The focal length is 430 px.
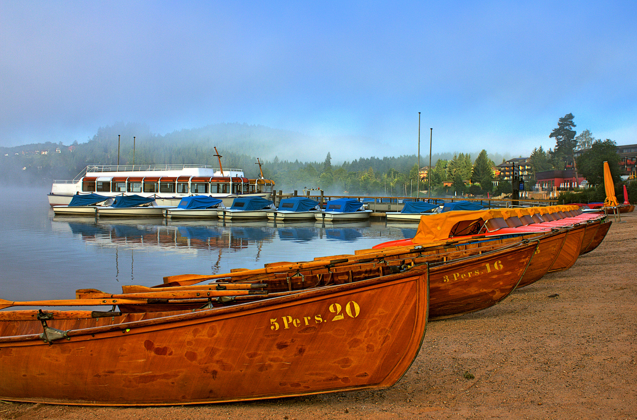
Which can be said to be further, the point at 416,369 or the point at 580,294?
the point at 580,294

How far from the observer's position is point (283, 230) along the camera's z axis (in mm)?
35000

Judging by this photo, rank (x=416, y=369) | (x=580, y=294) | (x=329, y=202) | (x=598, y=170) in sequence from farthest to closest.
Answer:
(x=598, y=170)
(x=329, y=202)
(x=580, y=294)
(x=416, y=369)

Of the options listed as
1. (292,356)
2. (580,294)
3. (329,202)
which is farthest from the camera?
(329,202)

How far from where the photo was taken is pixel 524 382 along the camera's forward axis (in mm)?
5035

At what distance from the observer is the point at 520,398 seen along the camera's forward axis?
4.66 metres

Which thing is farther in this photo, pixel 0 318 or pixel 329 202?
pixel 329 202

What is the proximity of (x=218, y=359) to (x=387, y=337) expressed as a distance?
1.79m

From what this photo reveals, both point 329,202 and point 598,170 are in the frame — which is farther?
point 598,170

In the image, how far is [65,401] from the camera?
4.82m

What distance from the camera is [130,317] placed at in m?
4.93

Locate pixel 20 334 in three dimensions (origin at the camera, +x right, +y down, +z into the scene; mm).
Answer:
(-3728, 1553, 5316)

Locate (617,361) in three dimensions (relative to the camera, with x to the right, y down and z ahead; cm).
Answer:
(376, 191, 534)

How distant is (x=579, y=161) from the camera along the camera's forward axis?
65.3 metres

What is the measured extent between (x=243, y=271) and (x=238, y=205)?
35615mm

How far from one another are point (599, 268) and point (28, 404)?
43.7ft

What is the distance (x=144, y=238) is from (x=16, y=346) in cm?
2410

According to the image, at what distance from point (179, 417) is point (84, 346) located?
1.26 m

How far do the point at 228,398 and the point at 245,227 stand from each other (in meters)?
32.9

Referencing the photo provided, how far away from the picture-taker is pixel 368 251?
32.8 ft

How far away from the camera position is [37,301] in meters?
5.11

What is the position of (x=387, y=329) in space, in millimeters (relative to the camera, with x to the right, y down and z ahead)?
(730, 1268, 4512)

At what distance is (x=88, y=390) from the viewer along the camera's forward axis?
4723mm
